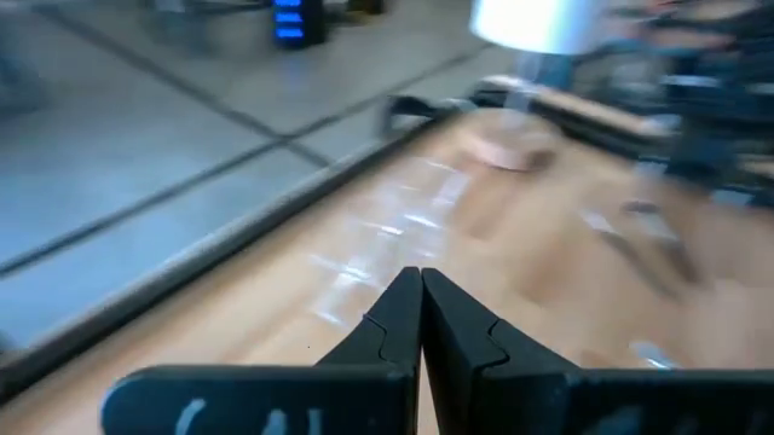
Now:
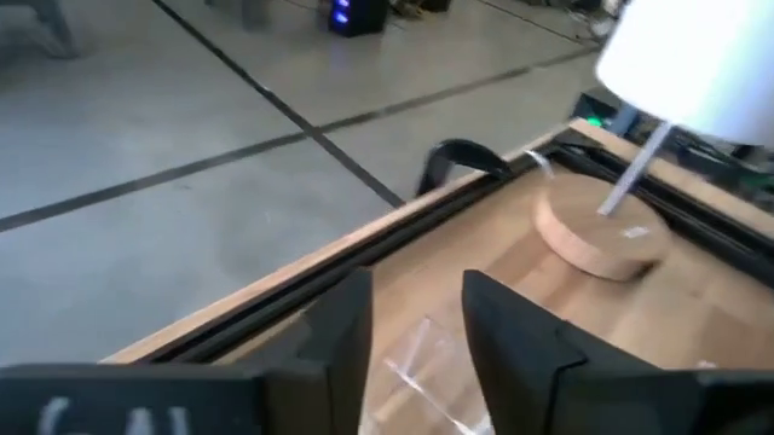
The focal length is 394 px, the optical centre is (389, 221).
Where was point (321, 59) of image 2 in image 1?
[276, 74]
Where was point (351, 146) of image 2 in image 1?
[323, 146]
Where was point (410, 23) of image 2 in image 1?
[354, 28]
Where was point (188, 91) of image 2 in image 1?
[156, 122]
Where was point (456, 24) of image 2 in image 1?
[397, 23]
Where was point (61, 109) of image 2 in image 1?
[37, 157]
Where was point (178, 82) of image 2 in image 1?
[145, 116]
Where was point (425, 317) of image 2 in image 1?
[391, 206]
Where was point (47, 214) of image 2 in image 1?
[49, 252]
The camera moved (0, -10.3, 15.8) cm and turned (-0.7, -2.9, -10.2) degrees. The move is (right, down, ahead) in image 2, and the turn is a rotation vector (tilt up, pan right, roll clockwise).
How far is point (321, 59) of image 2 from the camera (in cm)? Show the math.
Same point in image 1: (276, 74)
Lens distortion: small
Without the rotation = (276, 74) rotated by (0.7, 2.9, 10.2) degrees = (325, 54)
Disparity in y = 54 - 59 = -5 px, too small to triangulate
Depth by eye ≈ 282.5 cm
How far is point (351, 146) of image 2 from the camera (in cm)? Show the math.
Same point in image 1: (323, 146)
Lens distortion: small
Without the rotation = (323, 146) rotated by (0.7, 2.9, 10.2) degrees = (358, 133)
Disparity in y = 133 - 146 = -13 px
Pixels from centre = 133 - 221 = -88 px
Depth = (focal length * move down - pixels from centre * move ahead) / disparity = (394 * (-10.3) - (-88) * 15.8) / (-13) = (-4058.2 - (-1390.4)) / (-13) = -2667.8 / (-13) = 205.2 cm
